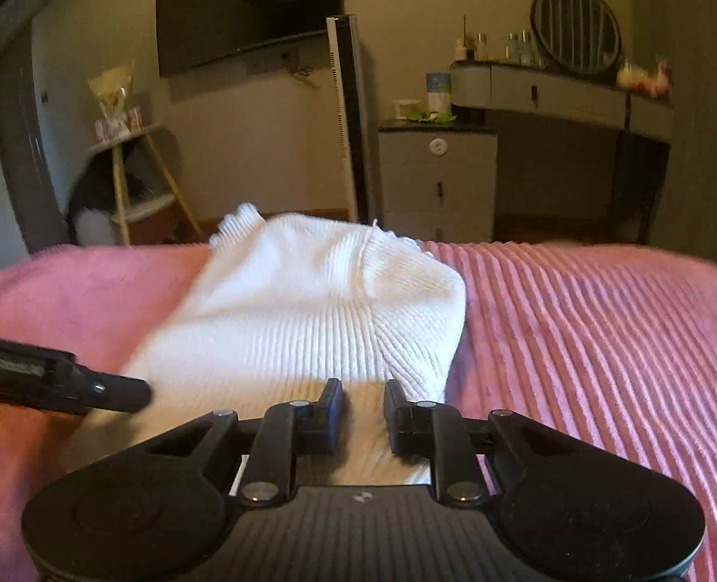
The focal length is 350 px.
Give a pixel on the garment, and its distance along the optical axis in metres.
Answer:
(311,310), 0.203 metres

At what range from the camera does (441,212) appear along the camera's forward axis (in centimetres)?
122.2

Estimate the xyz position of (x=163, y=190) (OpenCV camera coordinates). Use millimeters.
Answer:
(-1110, -586, 1717)

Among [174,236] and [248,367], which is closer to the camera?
[248,367]

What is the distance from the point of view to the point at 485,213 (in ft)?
3.909

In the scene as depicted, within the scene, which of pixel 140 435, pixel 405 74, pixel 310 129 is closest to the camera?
pixel 140 435

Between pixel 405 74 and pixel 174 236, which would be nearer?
pixel 405 74

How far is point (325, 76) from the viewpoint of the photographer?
1.402 m

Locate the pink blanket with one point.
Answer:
[592, 346]

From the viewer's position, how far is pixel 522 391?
19.8 cm

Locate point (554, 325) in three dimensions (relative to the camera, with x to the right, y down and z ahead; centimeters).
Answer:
(15.3, 2.5, 24.1)

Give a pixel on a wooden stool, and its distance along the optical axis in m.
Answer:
(134, 178), 1.633 m

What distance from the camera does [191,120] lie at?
5.089 feet

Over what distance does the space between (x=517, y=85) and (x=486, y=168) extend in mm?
324

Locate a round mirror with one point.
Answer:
[575, 31]

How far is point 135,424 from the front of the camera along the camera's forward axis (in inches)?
5.69

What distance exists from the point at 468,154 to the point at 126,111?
1602mm

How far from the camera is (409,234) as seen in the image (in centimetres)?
129.5

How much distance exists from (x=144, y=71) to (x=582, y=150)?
2.269 m

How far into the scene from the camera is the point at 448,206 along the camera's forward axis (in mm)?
1203

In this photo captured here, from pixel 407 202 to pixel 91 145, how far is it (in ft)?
6.561

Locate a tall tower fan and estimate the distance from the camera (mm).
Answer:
(349, 114), 1237 mm
